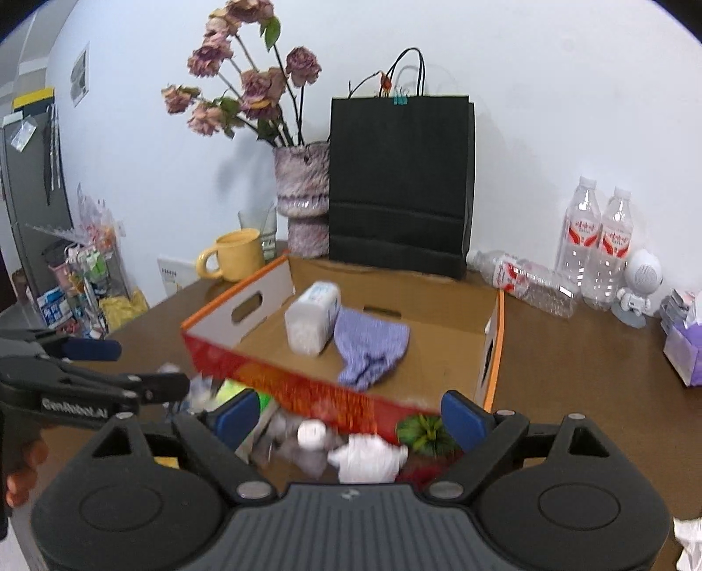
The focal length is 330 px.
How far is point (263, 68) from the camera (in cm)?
60.2
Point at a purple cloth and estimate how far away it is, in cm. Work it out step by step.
Pixel: (369, 340)
Edges: (336, 344), (397, 362)
Size in pixels = sqrt((397 - 336)^2 + (362 - 344)^2) = 64 px
Physical size ≈ 7.3 cm
Distance from the camera = focal length * physical size / size in pixels = 330 * 7.3 / 64 = 37.6 cm
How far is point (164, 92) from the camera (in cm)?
49.1
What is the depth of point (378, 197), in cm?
53.8
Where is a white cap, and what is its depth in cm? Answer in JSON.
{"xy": [313, 431], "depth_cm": 29.2}
